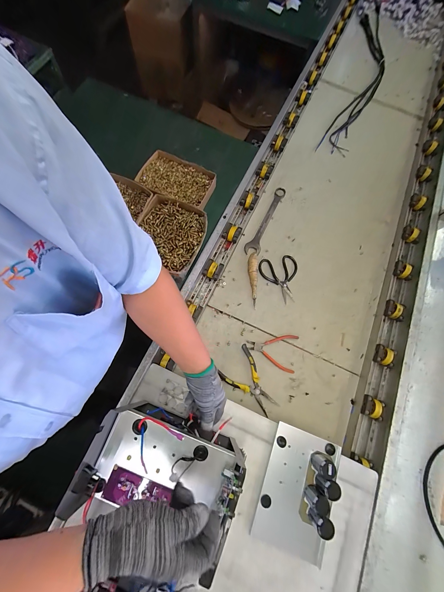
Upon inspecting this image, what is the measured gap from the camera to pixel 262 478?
1.684 feet

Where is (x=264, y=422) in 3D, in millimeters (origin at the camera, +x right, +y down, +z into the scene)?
(104, 308, 553)

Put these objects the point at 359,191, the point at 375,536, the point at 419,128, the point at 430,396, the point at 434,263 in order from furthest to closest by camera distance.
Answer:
1. the point at 419,128
2. the point at 359,191
3. the point at 434,263
4. the point at 430,396
5. the point at 375,536

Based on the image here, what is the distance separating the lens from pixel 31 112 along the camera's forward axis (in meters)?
0.153

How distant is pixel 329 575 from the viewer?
46.7cm

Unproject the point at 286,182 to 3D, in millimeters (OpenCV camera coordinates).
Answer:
(248, -435, 867)

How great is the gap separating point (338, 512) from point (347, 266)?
0.668 meters

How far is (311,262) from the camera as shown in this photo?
77.5 cm

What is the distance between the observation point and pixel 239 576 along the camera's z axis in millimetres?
462

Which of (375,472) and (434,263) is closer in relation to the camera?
(375,472)

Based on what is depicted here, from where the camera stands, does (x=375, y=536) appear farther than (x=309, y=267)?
No

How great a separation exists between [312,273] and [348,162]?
0.547 m

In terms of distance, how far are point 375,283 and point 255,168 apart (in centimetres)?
57.3

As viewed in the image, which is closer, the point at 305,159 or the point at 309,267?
the point at 309,267

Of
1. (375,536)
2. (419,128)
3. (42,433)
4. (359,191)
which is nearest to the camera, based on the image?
(42,433)

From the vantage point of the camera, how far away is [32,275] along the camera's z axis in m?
0.189

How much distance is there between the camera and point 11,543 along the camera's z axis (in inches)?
9.49

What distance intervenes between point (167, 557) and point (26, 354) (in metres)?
0.270

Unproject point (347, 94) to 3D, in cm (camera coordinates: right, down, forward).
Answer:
(59.3, -95.4, 107.7)

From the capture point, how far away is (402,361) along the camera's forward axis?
0.629 metres

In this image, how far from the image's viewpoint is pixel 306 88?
3.350ft

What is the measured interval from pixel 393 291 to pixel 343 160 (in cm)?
58.7

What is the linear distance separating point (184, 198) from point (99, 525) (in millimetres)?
691
